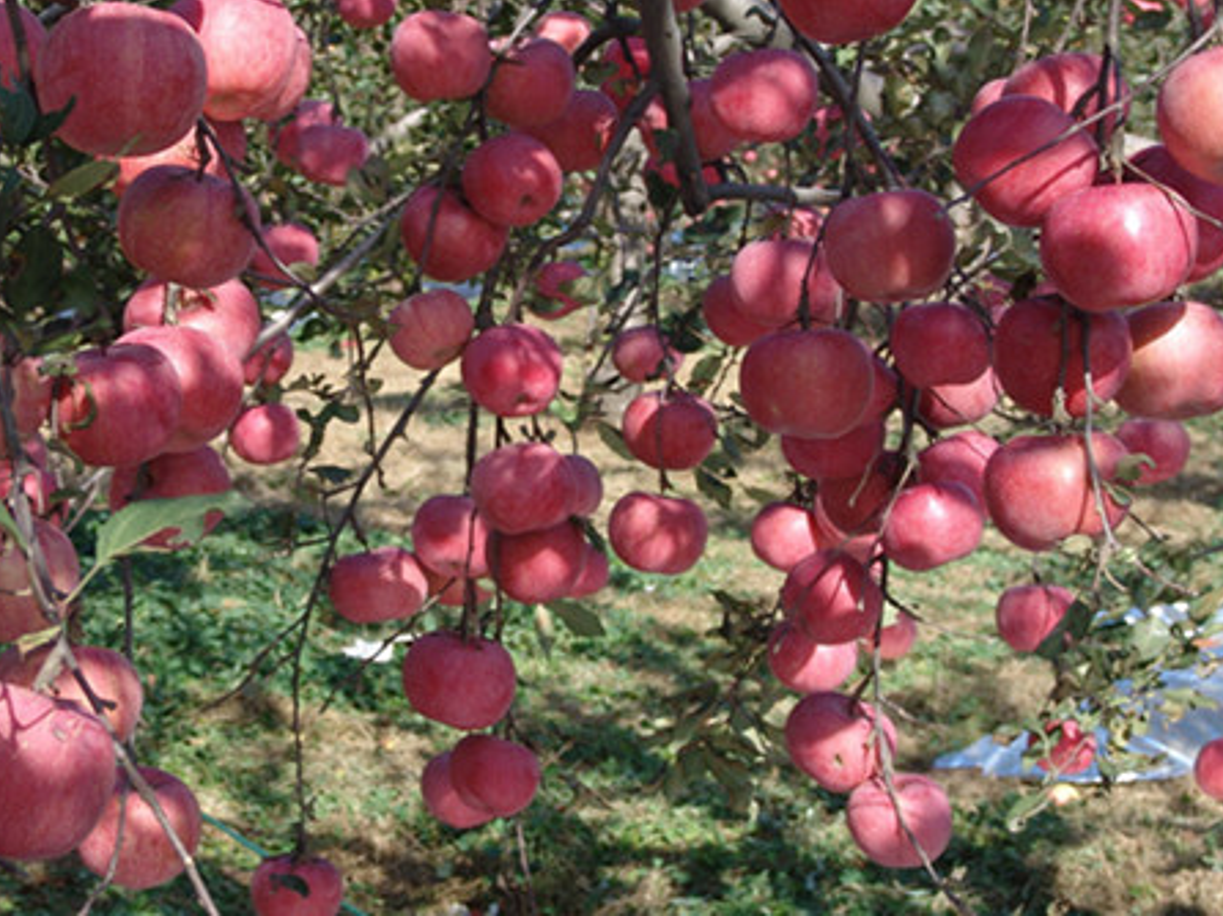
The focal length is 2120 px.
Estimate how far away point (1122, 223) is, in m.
0.979
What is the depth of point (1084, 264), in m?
0.993
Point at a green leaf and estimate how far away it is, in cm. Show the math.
Location: (157, 522)
Opposite edges: (97, 541), (237, 497)
Span in pixels = sqrt((237 - 97)**2 + (541 - 497)**2) = 147 px
Actual span ~ 5.3 cm
Depth = focal length * actual span / span in pixels = 2120 * 5.3 / 147 = 76.4 cm
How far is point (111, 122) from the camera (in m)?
0.951
